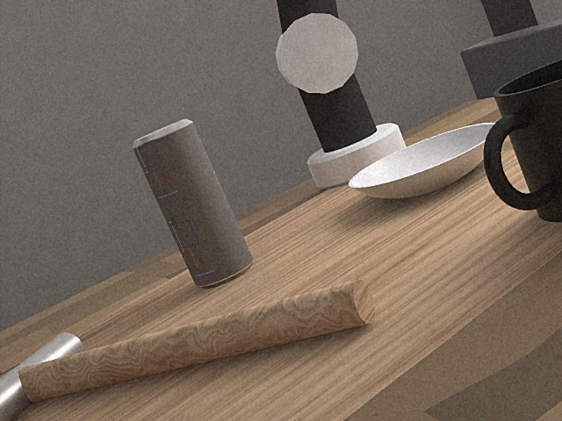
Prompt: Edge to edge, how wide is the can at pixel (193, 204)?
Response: about 5.1 cm

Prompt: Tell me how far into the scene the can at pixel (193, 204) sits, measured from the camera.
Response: about 66.6 cm

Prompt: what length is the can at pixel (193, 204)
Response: about 13.4 cm

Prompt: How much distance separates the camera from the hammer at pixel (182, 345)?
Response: about 50.1 cm

